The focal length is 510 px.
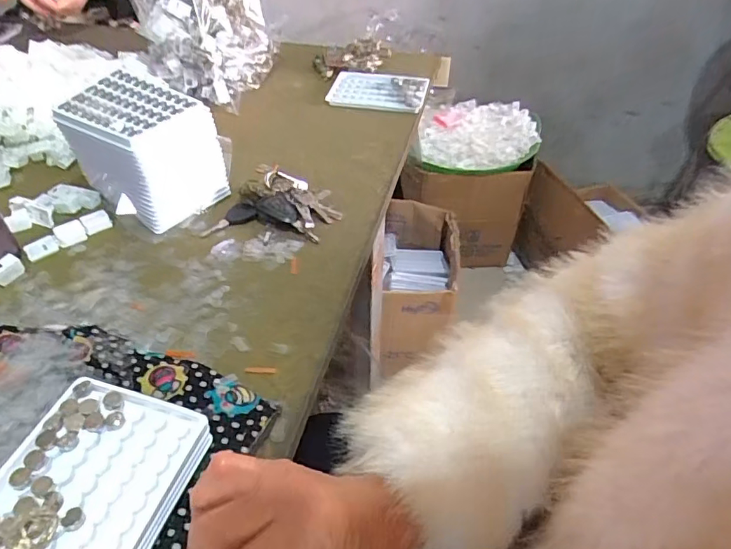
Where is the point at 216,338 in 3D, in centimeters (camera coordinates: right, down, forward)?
(-11.7, 5.1, 39.0)

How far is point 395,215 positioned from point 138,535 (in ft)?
3.403

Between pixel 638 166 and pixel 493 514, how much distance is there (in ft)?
4.946

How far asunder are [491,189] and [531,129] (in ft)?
0.655

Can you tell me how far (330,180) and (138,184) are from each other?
198mm

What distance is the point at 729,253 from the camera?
0.795 ft

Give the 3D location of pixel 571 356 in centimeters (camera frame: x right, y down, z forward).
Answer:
(12.8, 5.2, 32.1)

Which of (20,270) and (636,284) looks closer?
(636,284)

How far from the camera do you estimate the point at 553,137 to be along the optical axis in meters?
1.351

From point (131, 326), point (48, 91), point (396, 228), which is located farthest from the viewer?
point (396, 228)

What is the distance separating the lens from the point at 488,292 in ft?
4.777

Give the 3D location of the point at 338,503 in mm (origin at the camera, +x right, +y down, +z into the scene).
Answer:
(-14, 115, 248)

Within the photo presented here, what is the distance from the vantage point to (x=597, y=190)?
154.3 centimetres

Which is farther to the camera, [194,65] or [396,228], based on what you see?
[396,228]

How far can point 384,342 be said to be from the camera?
1093 mm

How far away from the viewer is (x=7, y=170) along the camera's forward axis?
1.845 ft

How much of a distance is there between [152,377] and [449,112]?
1246mm

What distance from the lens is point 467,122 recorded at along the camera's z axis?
4.560 ft

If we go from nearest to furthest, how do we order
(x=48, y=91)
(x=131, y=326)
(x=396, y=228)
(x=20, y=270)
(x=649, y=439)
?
(x=649, y=439) < (x=131, y=326) < (x=20, y=270) < (x=48, y=91) < (x=396, y=228)

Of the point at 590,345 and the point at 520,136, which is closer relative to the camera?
the point at 590,345

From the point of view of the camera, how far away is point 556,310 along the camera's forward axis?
1.131ft

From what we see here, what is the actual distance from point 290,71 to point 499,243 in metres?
0.834

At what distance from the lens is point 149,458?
284 millimetres
